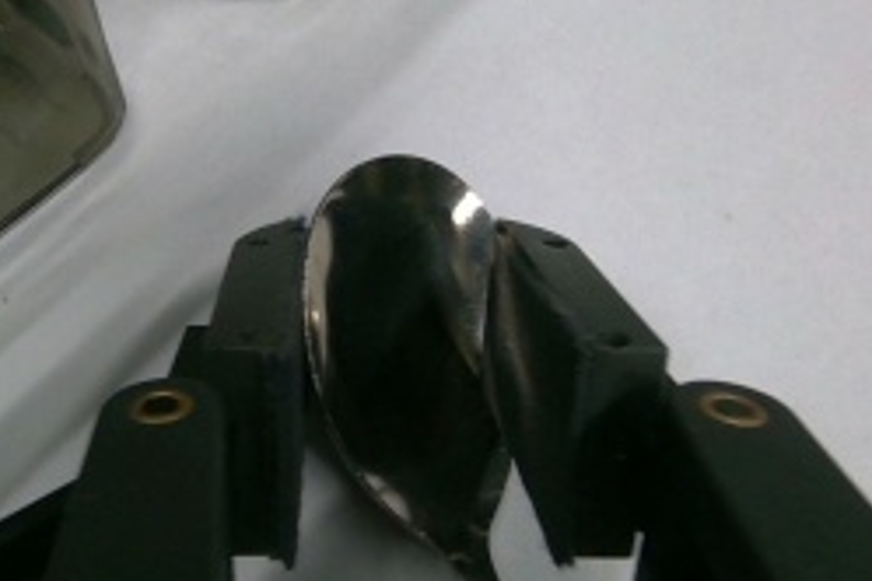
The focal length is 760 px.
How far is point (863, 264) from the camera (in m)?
0.124
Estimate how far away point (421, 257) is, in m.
0.097
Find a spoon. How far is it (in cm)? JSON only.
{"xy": [400, 236], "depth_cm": 9.7}
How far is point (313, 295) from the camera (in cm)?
9.4
